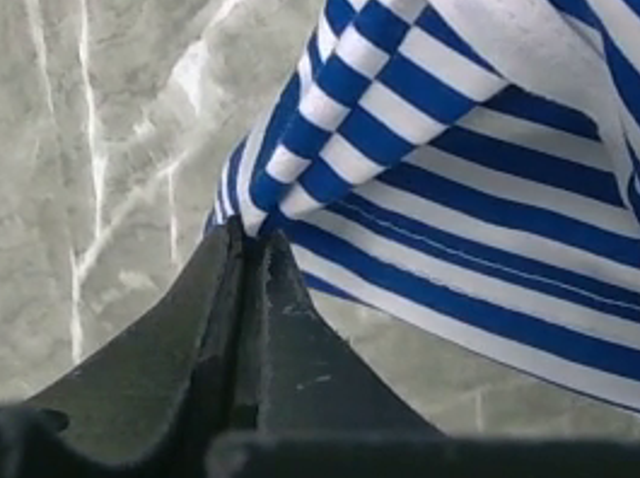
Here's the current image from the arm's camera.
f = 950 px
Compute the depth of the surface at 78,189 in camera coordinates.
Maybe 22.0cm.
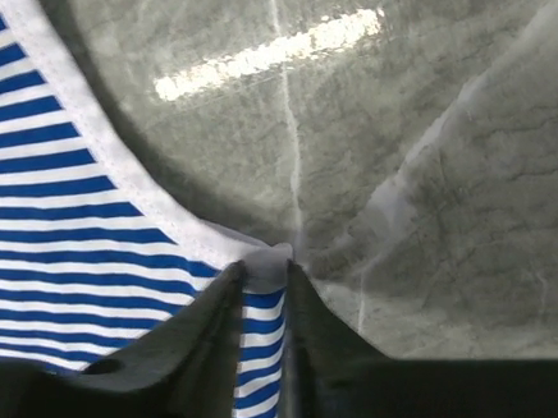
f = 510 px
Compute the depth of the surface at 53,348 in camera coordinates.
Maybe 22.0cm.
